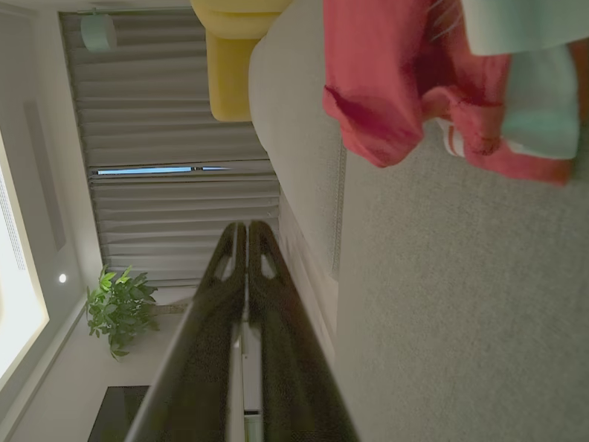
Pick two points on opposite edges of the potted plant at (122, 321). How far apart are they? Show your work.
Actual size ~ 74.2 cm
Edges: (120, 275), (125, 355)
Size in pixels = sqrt((125 - 120)**2 + (355 - 275)**2) = 80 px
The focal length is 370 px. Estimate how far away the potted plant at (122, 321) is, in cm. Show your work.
Distance = focal length * actual size / size in pixels = 370 * 74.2 / 80 = 343.2 cm
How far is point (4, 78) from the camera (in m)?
2.927
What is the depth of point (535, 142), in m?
0.115
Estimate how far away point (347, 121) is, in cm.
17.4
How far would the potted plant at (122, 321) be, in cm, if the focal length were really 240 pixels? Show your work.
Distance = focal length * actual size / size in pixels = 240 * 74.2 / 80 = 222.6 cm
